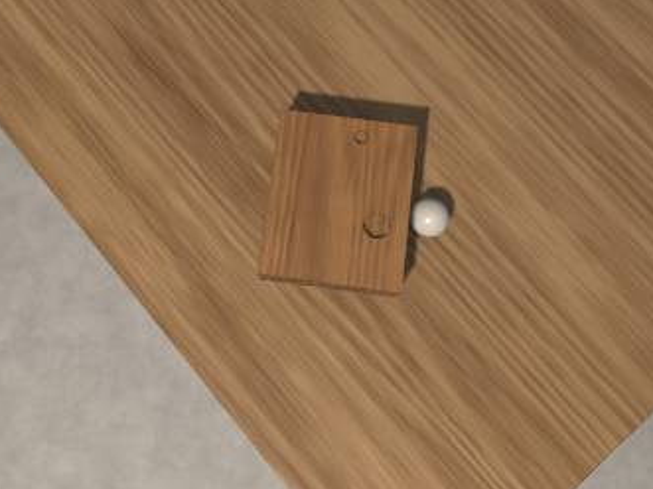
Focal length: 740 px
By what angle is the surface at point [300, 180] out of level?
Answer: 0 deg
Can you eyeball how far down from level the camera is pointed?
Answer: 81 deg
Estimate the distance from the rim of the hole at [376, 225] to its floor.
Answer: 7 millimetres
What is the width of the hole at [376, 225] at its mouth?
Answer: 26 millimetres
